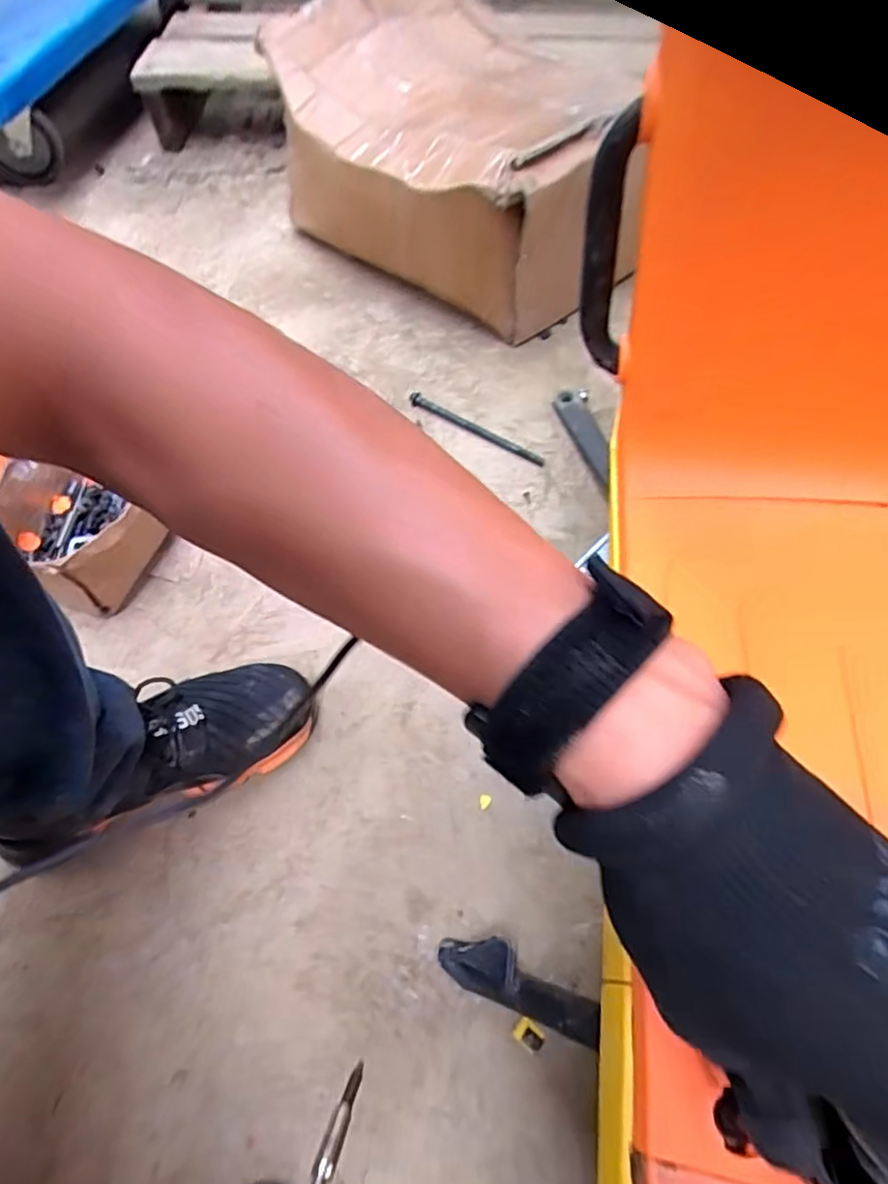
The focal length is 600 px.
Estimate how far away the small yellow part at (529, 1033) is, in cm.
44.3
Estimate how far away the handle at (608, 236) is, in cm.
32.2
